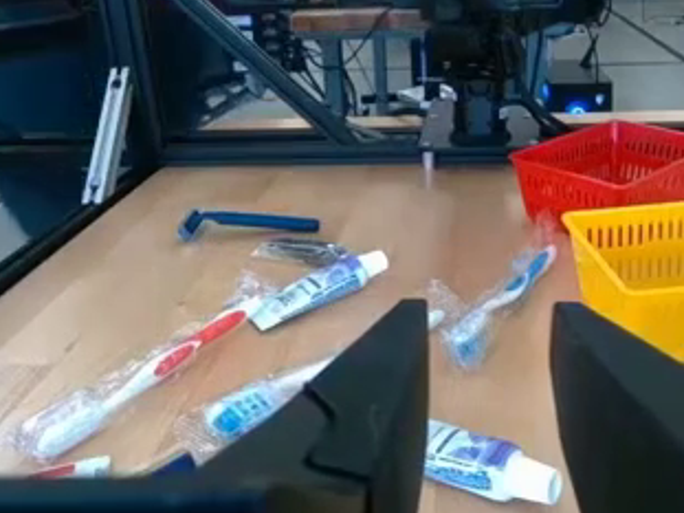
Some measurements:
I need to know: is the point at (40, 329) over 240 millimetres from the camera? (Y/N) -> Y.
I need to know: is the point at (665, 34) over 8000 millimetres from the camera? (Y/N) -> N.
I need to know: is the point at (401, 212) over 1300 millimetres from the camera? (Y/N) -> N.
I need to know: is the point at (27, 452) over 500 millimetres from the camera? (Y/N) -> N.
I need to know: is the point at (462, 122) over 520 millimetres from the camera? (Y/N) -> Y.
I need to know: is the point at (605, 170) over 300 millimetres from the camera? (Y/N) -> Y.
